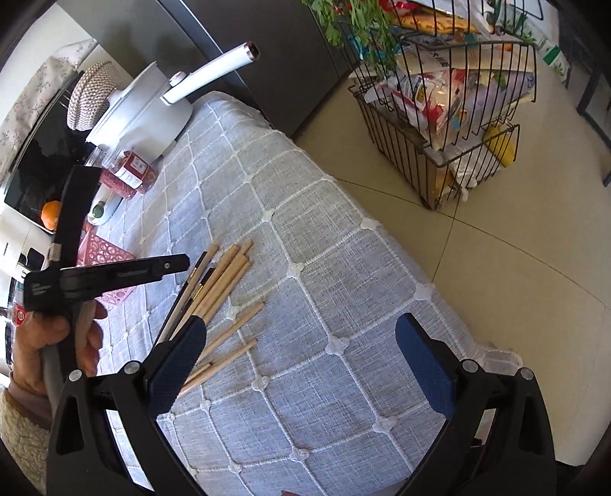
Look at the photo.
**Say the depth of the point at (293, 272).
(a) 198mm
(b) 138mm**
(a) 198mm

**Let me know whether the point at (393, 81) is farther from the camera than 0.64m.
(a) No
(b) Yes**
(a) No

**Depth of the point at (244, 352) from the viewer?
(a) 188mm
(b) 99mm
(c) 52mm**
(a) 188mm

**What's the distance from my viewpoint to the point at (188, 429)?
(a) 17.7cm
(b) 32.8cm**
(a) 17.7cm

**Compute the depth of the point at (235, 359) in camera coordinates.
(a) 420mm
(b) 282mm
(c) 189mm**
(c) 189mm

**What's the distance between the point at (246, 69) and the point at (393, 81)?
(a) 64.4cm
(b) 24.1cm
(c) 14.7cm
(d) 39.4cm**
(d) 39.4cm

